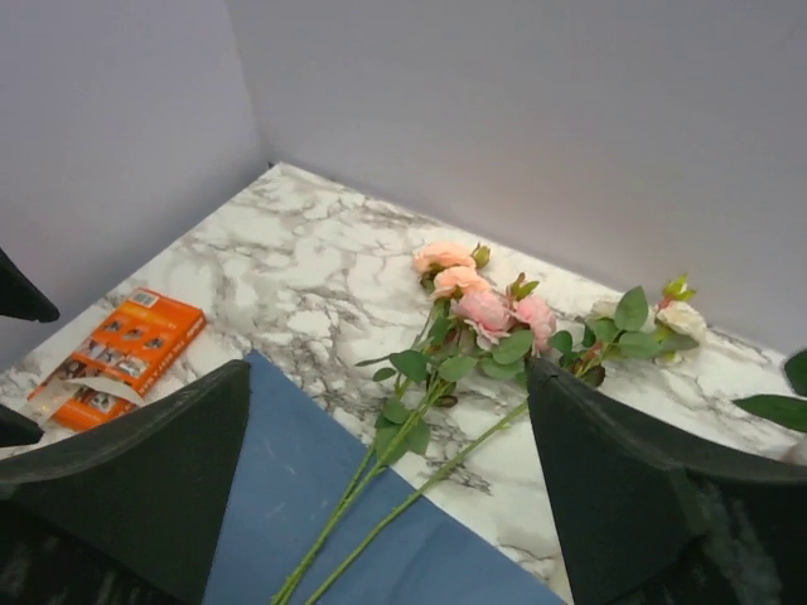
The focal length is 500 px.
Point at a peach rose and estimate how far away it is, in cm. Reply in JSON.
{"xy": [447, 255], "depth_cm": 63.0}
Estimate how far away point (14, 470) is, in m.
0.07
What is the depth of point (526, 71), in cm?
52.5
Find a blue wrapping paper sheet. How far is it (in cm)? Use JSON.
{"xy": [298, 463], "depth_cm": 50.0}
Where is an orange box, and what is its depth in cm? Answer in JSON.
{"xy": [139, 340], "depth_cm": 57.3}
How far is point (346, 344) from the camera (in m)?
0.60
